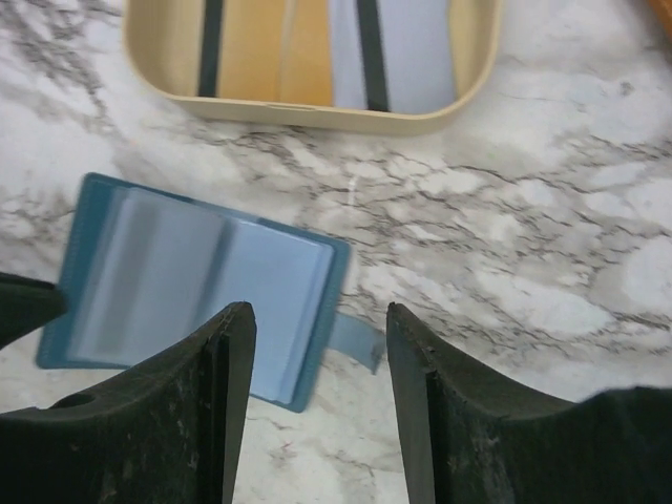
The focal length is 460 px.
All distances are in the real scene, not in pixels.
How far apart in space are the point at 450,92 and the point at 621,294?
14.5 centimetres

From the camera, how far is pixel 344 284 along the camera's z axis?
26.8cm

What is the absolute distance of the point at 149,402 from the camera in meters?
0.071

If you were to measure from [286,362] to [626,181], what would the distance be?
0.216 meters

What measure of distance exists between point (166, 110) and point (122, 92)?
1.24 inches

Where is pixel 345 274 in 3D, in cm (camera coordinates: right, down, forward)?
(0.6, 1.3, 26.7)

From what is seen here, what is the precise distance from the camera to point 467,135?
0.258 meters

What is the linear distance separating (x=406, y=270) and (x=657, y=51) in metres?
0.180

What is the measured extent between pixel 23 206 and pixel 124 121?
0.287ft

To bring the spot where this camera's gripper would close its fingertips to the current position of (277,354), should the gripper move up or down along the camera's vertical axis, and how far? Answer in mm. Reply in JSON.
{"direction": "down", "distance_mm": 40}

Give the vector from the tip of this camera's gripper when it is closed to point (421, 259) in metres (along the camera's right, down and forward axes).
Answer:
(0.055, -0.015, 0.113)

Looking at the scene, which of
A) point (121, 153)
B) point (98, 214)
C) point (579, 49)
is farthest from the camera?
point (121, 153)

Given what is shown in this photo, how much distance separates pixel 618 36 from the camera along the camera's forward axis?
24.8cm

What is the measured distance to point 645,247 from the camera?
24.8 centimetres

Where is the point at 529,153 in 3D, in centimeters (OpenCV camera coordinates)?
(10.8, -5.5, 25.4)

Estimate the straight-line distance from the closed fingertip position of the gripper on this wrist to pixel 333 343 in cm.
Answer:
12.4

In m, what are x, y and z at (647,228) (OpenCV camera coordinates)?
(0.171, -0.013, 0.248)

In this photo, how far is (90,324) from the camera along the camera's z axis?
235mm

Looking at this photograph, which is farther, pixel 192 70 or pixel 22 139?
pixel 22 139

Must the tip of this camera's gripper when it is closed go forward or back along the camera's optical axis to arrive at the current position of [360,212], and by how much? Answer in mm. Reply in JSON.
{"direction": "forward", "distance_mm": 117}

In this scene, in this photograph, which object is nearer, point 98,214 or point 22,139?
point 98,214

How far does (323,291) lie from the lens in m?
0.267

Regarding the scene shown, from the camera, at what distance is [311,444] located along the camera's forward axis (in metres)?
0.271

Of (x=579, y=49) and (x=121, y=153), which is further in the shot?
(x=121, y=153)

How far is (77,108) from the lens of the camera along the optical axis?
0.285 metres

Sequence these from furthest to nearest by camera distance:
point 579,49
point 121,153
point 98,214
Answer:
point 121,153 → point 579,49 → point 98,214

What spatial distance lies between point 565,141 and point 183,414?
0.248m
